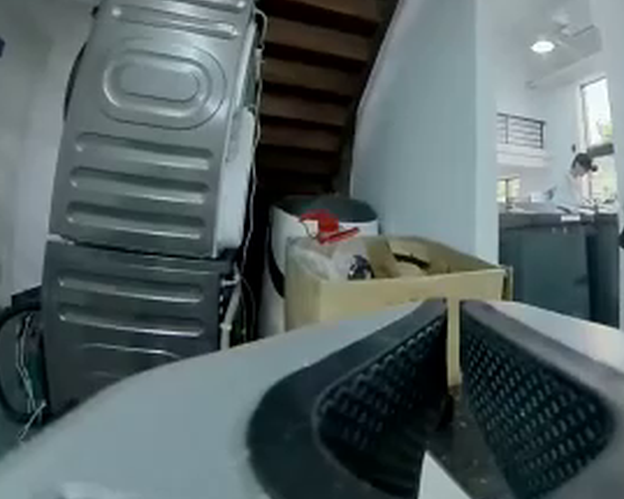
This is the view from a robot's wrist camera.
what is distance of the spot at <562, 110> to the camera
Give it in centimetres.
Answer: Somewhere near 406 cm.
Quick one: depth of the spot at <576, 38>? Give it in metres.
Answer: Around 3.12 m.
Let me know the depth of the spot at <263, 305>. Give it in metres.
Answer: It's 1.96 m away.
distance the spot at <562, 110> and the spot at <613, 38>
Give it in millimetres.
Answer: It's about 3881 mm.
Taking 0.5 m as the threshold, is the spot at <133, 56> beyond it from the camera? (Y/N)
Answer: Y.
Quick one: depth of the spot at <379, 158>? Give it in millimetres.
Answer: Approximately 2165 mm.
